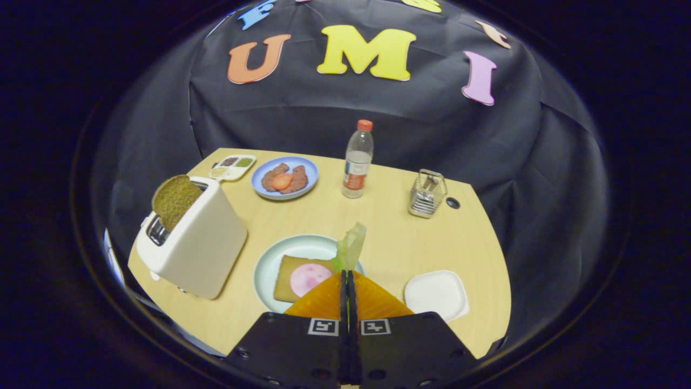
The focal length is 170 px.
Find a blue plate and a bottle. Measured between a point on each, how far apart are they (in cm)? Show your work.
Blue plate: at (282, 196), depth: about 41.6 cm
Bottle: at (358, 162), depth: about 39.4 cm
Gap across the image: about 21.0 cm
Depth gap = 41.6 - 39.4 = 2.2 cm
Straight-line distance = sqrt(gap across the image^2 + depth gap^2) = sqrt(21.0^2 + 2.2^2) = 21.1 cm
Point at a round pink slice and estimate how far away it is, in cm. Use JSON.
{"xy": [307, 278], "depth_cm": 25.5}
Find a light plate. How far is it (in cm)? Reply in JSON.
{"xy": [270, 259], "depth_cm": 28.9}
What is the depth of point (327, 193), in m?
0.49
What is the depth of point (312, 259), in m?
0.30
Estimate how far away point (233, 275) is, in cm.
25.0
